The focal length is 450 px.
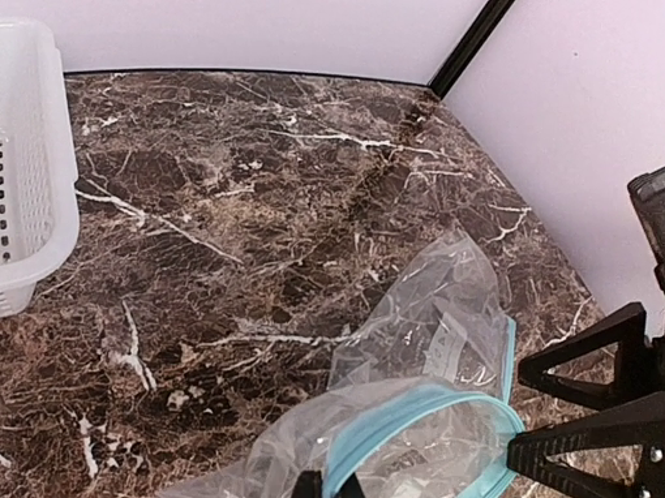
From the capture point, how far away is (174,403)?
0.276 meters

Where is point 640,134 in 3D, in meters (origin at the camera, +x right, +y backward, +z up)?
(0.488, -0.576, 0.179)

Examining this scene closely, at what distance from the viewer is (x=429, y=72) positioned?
0.816m

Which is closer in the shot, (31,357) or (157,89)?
(31,357)

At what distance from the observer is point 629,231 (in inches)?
24.35

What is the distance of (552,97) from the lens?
0.687 m

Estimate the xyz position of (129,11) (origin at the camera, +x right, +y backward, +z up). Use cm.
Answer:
(-22.7, -42.1, 27.0)

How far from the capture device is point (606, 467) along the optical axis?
0.416 metres

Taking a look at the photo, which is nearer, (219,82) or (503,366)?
(503,366)

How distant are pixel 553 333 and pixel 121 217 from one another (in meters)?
0.503

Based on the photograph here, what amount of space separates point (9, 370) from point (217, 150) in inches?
11.41

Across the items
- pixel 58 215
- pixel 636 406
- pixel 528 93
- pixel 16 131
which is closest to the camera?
pixel 636 406

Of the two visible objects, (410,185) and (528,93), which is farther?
(528,93)

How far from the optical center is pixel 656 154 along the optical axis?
1.844ft

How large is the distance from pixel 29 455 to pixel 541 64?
86.3cm

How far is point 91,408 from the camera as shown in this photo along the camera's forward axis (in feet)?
0.813

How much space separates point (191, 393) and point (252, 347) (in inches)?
2.43

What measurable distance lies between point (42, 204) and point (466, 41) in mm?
783

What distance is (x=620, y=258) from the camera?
63.7 cm

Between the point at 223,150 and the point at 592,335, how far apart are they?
0.374 meters

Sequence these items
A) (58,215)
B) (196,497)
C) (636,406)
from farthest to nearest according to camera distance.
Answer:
(196,497)
(58,215)
(636,406)

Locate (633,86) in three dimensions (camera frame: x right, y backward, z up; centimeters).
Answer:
(47.8, -56.8, 25.6)

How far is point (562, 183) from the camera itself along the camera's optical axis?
0.704m
